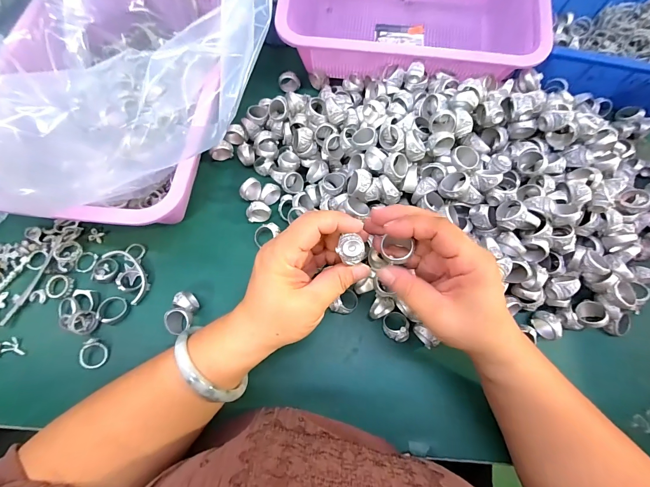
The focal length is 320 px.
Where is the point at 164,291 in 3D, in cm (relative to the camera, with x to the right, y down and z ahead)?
(-16.4, 4.9, 33.0)

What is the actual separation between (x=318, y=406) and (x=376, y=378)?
2.38 inches

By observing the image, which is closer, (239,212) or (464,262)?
(464,262)

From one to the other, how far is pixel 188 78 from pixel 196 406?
268mm

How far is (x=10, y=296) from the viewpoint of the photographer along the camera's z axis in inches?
12.54

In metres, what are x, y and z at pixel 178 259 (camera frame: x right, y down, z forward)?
(-0.155, 0.017, 0.341)

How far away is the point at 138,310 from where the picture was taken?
321mm

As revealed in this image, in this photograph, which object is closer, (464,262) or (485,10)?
(464,262)

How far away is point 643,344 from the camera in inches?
12.69

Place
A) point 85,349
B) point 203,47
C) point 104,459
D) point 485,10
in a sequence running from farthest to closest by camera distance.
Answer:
point 485,10
point 85,349
point 203,47
point 104,459

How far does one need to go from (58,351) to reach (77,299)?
48 millimetres

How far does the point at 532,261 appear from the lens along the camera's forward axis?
300 mm

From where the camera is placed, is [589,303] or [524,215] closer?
[524,215]

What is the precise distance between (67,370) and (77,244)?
4.95 inches

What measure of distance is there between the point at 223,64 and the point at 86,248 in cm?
23.6

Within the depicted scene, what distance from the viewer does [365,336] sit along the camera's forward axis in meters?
0.320

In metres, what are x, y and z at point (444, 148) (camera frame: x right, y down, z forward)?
(0.117, -0.093, 0.315)

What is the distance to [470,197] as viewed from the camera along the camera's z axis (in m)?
0.301

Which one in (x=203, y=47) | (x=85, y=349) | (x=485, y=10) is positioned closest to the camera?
(x=203, y=47)

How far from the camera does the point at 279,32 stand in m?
0.361

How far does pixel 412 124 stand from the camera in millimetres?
315

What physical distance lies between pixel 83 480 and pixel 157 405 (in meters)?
0.056

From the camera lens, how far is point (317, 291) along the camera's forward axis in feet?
0.770
